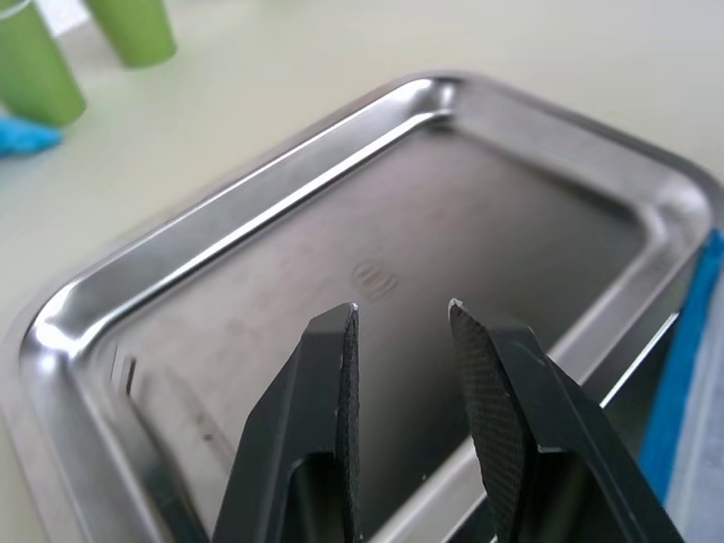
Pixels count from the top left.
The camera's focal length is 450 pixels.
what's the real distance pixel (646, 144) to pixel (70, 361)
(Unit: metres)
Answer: About 0.306 m
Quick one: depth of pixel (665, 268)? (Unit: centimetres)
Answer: About 20.0 cm
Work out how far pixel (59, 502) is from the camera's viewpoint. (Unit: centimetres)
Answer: About 16.1 cm
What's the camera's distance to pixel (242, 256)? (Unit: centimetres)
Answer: About 24.7 cm
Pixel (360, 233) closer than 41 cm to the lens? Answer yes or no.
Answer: Yes
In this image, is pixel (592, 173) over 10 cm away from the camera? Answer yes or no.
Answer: Yes
